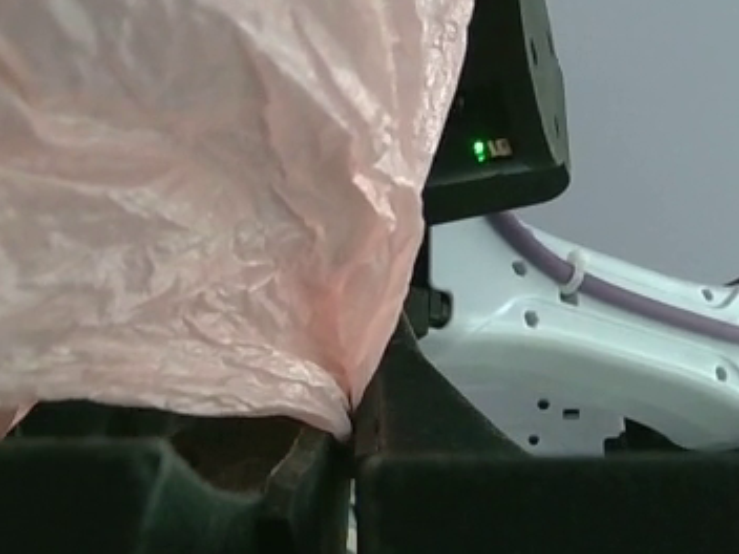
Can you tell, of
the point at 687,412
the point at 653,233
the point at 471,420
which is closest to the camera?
the point at 471,420

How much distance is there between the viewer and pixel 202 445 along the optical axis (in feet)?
0.27

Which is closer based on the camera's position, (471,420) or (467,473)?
(467,473)

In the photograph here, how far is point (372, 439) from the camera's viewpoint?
84 mm

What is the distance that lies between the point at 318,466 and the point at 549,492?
4.8cm

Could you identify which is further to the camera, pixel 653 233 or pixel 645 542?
pixel 653 233

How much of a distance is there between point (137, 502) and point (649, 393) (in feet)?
0.97

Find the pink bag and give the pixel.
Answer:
(76, 45)

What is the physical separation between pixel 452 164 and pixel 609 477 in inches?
6.25

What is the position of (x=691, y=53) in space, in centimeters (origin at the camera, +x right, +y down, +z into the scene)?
(27.5, -19.1, 67.8)

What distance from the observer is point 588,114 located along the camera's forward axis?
70.9 cm

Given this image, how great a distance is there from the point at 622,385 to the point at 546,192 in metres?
0.12

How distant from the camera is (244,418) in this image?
8.8cm

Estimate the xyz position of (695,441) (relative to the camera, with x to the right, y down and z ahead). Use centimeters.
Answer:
(13.3, 6.7, 33.6)

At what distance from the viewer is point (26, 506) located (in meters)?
0.03

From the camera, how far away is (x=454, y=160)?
18.7 cm

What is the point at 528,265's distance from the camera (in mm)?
287

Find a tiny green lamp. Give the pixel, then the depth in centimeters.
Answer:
(477,150), 18.4 centimeters

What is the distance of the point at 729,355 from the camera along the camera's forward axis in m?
0.32
